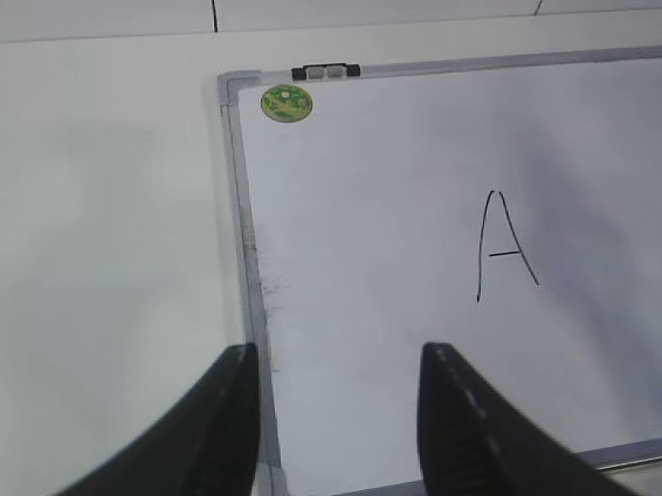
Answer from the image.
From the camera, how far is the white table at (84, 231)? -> roughly 49.7 cm
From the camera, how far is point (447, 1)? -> roughly 64.5 cm
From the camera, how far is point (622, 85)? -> roughly 62.8 cm
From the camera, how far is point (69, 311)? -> roughly 46.1 cm
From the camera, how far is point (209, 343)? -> roughly 45.6 cm
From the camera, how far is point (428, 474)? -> roughly 11.2 cm
